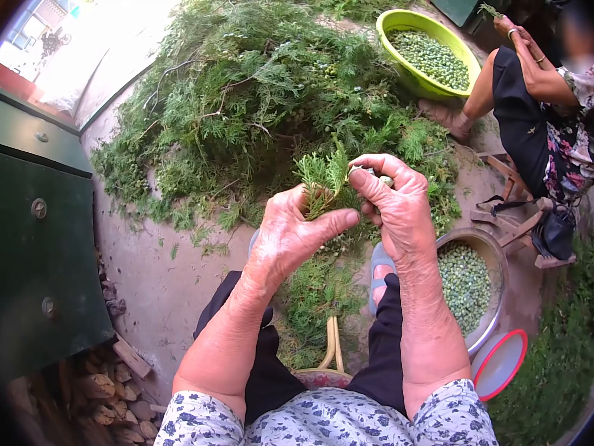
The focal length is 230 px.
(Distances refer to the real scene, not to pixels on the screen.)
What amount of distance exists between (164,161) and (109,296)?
0.668 meters

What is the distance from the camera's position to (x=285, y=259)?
0.689 ft

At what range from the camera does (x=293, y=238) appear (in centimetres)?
21.1

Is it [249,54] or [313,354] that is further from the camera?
[313,354]

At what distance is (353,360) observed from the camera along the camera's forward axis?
27.49 inches

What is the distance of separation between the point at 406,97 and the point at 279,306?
0.862 metres

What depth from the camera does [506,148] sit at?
0.462 m

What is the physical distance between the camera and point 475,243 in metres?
0.608

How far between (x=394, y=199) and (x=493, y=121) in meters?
1.080

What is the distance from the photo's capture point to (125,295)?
29.62 inches

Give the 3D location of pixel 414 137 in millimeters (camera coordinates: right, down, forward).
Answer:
(369, -268, 617)

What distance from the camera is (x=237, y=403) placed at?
0.216 metres

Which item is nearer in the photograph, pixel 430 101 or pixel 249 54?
pixel 249 54

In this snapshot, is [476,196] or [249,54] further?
[476,196]

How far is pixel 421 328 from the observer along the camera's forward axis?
21.0 centimetres

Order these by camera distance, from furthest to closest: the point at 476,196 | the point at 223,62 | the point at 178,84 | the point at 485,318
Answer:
the point at 476,196, the point at 485,318, the point at 178,84, the point at 223,62

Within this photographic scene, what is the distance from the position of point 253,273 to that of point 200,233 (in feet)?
1.956

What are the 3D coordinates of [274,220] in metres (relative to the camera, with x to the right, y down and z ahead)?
(-0.022, -0.003, 0.219)

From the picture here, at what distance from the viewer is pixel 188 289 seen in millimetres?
738

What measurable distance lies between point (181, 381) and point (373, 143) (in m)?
0.659

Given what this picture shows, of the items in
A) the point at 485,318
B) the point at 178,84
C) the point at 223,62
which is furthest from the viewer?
the point at 485,318

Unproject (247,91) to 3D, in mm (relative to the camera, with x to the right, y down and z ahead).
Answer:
(-119, -310, 465)

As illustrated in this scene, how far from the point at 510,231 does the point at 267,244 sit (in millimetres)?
826
